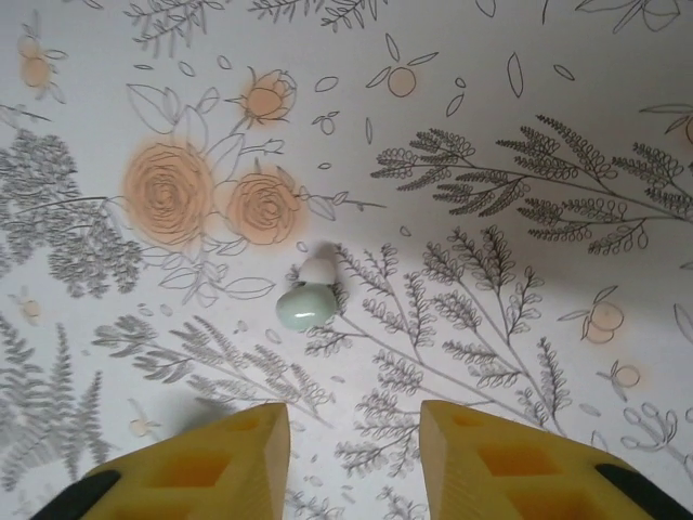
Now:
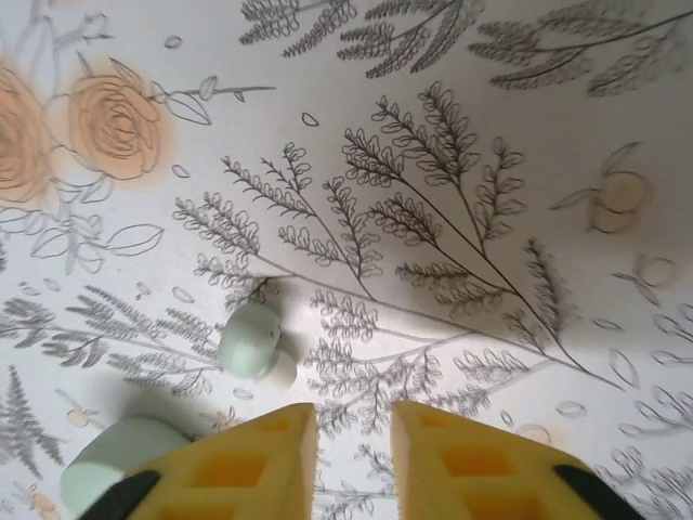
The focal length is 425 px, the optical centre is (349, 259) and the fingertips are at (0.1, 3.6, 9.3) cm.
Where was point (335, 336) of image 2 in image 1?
[386, 388]
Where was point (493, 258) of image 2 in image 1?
[514, 347]
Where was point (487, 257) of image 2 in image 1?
[510, 346]
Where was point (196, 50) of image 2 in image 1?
[339, 173]
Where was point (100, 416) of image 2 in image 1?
[160, 429]
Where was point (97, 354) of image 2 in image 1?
[181, 373]
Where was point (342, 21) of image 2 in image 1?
[440, 178]
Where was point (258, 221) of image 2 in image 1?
[349, 292]
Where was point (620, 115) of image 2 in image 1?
[607, 267]
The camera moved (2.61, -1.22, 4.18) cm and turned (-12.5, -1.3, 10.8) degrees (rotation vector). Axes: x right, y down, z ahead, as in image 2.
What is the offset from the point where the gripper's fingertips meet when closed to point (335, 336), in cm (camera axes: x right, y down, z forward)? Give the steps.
In image 1: (386, 388)
Lens distortion: small
Corrected for the turn = (386, 388) rotated by (12.5, 1.3, -10.8) degrees = (408, 283)
Shift in x = 408 - 335 = 73 px
Pixels from centre = 408 - 349 = 59 px
Depth = (focal length * move right - pixels from centre * move ahead) / shift = (425 * 2.61 - 59 * 4.18) / 73 = (1109.25 - 246.62) / 73 = 862.63 / 73 = 11.8 cm
Right of the camera = (x - centre x) * depth / focal length = (335 - 349) * 11.8 / 425 = -0.4 cm
Down from the camera = (y - centre y) * depth / focal length = (336 - 259) * 11.8 / 425 = 2.1 cm
From the fingertips = (right, down, depth) - fingertips = (-0.4, 2.1, 11.8) - (0.1, 3.6, 9.3) = (-0.5, -1.5, 2.5) cm
Between the fingers? no
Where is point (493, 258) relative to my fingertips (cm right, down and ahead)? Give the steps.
In image 1: (514, 347)
Lens distortion: small
Corrected for the turn = (514, 347) rotated by (12.5, 1.3, -10.8) degrees = (528, 221)
Shift in y = 221 - 258 = -37 px
Pixels from centre = 221 - 259 = -38 px
Depth = (focal length * move down - pixels from centre * move ahead) / shift = (425 * (-1.22) - (-38) * 4.18) / (-37) = (-518.5 - (-158.84)) / (-37) = -359.66 / (-37) = 9.7 cm
Right of the camera = (x - centre x) * depth / focal length = (493 - 349) * 9.7 / 425 = 3.3 cm
Down from the camera = (y - centre y) * depth / focal length = (258 - 259) * 9.7 / 425 = 0.0 cm
From the fingertips = (right, down, depth) - fingertips = (3.3, 0.0, 9.7) - (0.1, 3.6, 9.3) = (3.2, -3.6, 0.4) cm
Between the fingers? no
